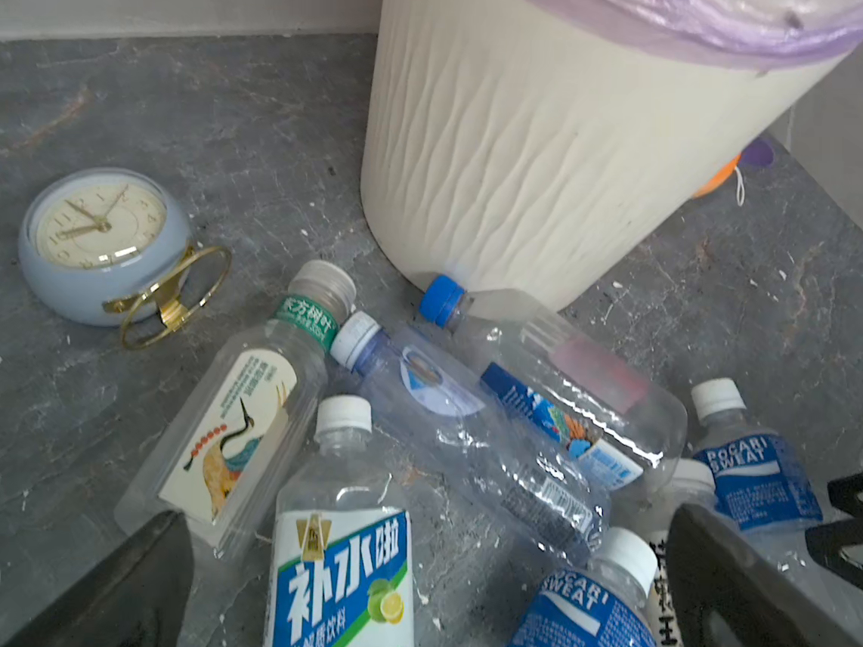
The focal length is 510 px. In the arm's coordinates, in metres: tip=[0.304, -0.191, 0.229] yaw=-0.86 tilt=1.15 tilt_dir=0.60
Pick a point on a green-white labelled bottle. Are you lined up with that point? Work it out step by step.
Green-white labelled bottle: at (343, 607)
Going straight down, the gripper lands at: (337, 624)
Error right in the picture ≈ 0.002 m
Error up in the picture ≈ 0.006 m
Picture right, in the arm's axes = (cos(yaw), sin(yaw)) = (cos(-0.86), sin(-0.86)) = (0.652, -0.758)
Picture up, in the arm's axes = (-sin(yaw), cos(yaw)) = (0.758, 0.652)
Move = error right * picture right + error up * picture up = 0.002 * (0.652, -0.758) + 0.006 * (0.758, 0.652) = (0.006, 0.002) m
Target = tip + move = (0.304, -0.191) + (0.006, 0.002) = (0.310, -0.189) m
Length of the move = sqrt(0.006^2 + 0.002^2) = 0.006 m
Lined up (within 0.02 m)? 0.006 < 0.02, so yes
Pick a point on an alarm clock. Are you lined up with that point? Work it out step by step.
Alarm clock: at (101, 246)
Going straight down, the gripper lands at: (337, 624)
Error right in the picture ≈ -0.147 m
Error up in the picture ≈ 0.161 m
Picture right, in the arm's axes = (cos(yaw), sin(yaw)) = (cos(-0.86), sin(-0.86)) = (0.652, -0.758)
Picture up, in the arm's axes = (-sin(yaw), cos(yaw)) = (0.758, 0.652)
Move = error right * picture right + error up * picture up = -0.147 * (0.652, -0.758) + 0.161 * (0.758, 0.652) = (0.026, 0.216) m
Target = tip + move = (0.304, -0.191) + (0.026, 0.216) = (0.330, 0.025) m
Length of the move = sqrt(0.026^2 + 0.216^2) = 0.218 m
Lined up (within 0.02 m)? 0.218 >= 0.02, so no
